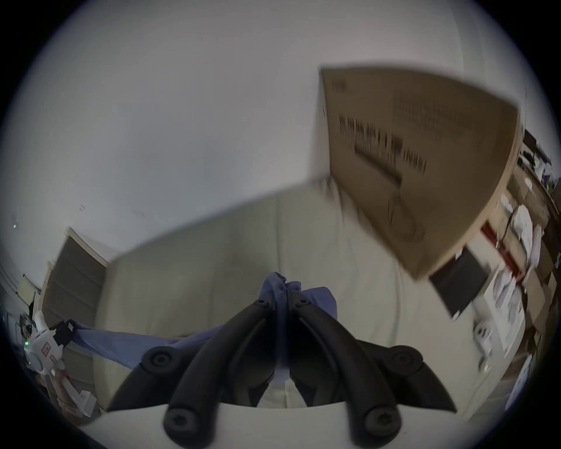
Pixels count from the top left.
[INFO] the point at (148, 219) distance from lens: 63.4 cm.
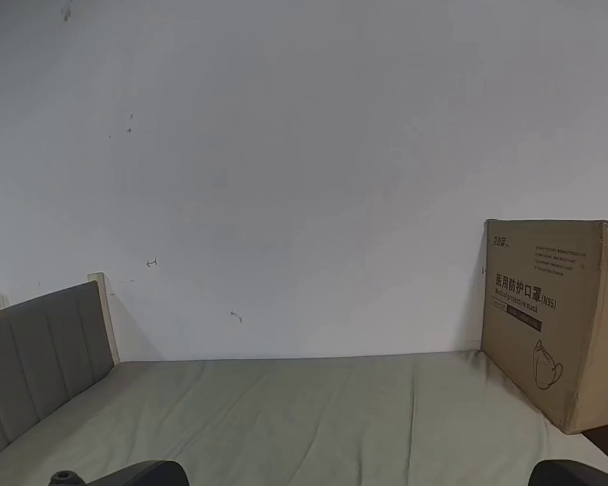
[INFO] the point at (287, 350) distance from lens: 115.2 cm.
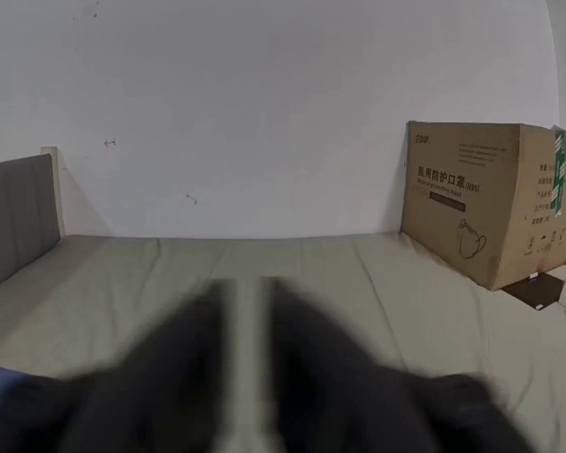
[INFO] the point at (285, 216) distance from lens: 120.2 cm.
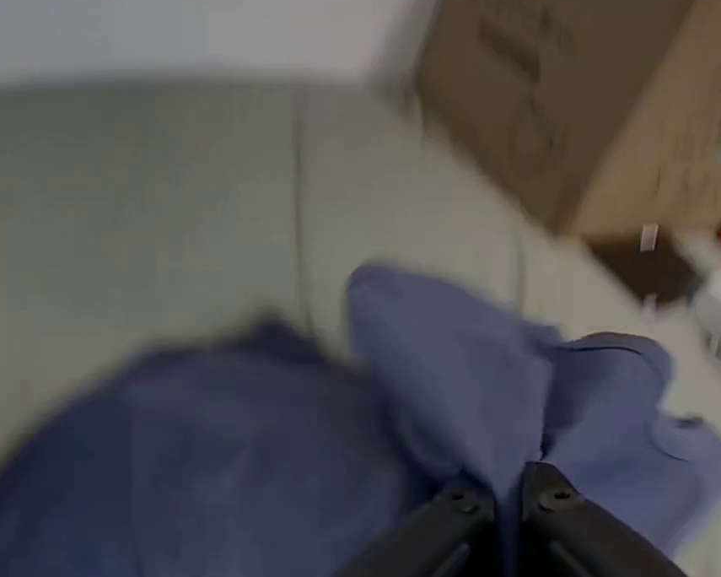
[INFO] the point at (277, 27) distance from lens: 87.3 cm.
